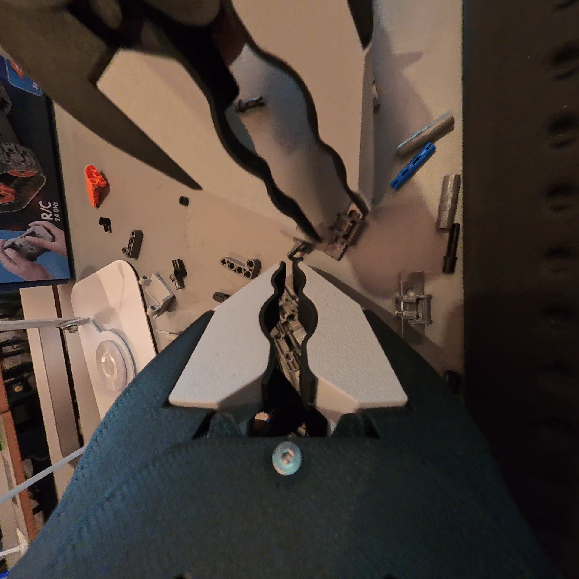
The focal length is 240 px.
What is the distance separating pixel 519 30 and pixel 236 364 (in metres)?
0.15

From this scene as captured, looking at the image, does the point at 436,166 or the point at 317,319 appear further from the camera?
the point at 436,166

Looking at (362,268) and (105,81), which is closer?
(105,81)

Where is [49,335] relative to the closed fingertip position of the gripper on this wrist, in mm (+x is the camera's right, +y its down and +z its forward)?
(-403, 92, 256)

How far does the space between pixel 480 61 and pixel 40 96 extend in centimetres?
44.2

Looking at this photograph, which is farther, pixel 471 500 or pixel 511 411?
pixel 511 411

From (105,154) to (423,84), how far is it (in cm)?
30.0

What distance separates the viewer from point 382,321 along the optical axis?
0.294 feet

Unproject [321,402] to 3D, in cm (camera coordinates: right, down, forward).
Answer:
(0.9, 3.3, 7.0)

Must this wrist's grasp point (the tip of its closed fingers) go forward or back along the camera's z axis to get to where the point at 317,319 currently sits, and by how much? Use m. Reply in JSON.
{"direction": "back", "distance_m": 0.061}

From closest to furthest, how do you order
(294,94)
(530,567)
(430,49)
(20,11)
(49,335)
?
(530,567), (20,11), (430,49), (294,94), (49,335)

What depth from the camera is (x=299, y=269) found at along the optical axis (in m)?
0.12

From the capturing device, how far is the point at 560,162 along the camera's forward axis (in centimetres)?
8.5

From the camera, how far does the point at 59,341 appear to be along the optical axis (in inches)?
15.29

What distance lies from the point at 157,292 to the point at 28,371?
76.38 inches

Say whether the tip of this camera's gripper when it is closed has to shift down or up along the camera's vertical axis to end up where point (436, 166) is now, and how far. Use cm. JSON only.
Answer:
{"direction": "up", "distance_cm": 4.5}

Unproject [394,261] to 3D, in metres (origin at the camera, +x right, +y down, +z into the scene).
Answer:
(0.058, -0.016, 0.134)

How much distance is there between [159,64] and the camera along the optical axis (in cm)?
6.9

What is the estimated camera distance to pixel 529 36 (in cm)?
8.5

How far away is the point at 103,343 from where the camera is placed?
287 mm

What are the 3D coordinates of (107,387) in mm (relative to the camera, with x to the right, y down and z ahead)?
(-234, 127, 312)

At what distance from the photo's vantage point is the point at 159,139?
0.275 feet

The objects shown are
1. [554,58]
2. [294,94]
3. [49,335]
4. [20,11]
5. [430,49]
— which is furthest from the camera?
[49,335]

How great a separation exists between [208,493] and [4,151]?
16.53 inches

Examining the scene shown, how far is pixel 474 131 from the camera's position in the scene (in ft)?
0.33

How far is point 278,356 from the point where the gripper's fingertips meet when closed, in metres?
0.07

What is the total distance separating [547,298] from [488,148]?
0.06 metres
